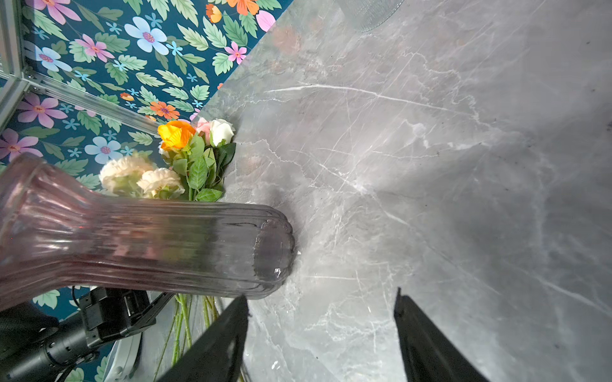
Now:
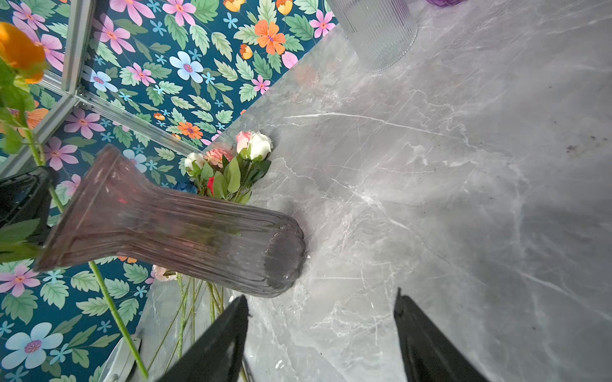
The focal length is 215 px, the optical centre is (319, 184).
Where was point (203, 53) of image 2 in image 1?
[163, 18]
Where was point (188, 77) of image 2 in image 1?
[151, 49]
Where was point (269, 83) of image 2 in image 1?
[245, 51]
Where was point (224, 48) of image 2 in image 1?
[188, 10]
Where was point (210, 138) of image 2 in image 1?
[189, 118]
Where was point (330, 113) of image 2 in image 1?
[314, 85]
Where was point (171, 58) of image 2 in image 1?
[127, 26]
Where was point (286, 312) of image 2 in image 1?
[279, 311]
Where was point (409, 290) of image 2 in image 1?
[409, 293]
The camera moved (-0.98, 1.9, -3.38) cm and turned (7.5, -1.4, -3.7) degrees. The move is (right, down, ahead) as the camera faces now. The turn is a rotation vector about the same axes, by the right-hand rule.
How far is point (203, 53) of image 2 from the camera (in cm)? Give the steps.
Same point in image 1: (163, 18)
Lens distortion: small, but non-square pixels can throw off triangulation
Depth ≈ 58.9 cm
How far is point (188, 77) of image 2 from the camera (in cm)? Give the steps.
Same point in image 1: (151, 49)
Lens distortion: small, but non-square pixels can throw off triangulation
Depth ≈ 64.6 cm
